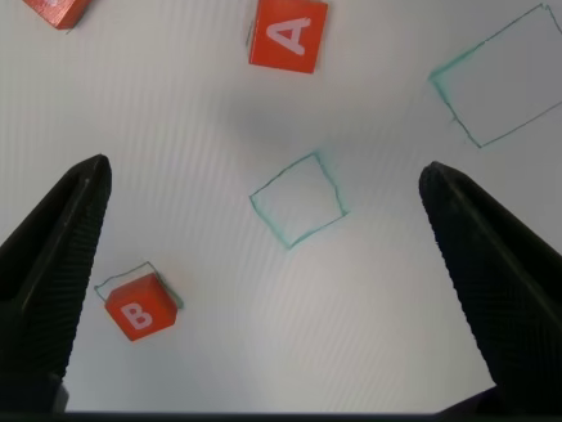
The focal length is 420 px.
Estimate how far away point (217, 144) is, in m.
0.213
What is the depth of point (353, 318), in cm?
25.2
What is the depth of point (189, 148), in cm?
21.5
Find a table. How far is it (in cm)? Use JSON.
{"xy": [212, 112], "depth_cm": 20.7}
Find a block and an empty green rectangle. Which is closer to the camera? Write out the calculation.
Block: at (290, 32), depth ≈ 17.7 cm
Empty green rectangle: at (300, 200), depth ≈ 22.4 cm
Comparison: 17.7 < 22.4
Closer: block
